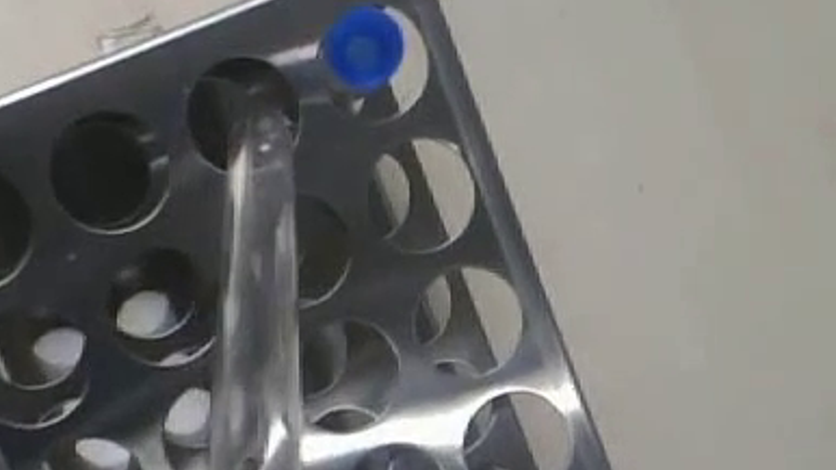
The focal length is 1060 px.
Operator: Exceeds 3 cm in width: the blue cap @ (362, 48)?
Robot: No.
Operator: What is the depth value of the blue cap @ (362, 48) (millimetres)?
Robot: 160 mm.
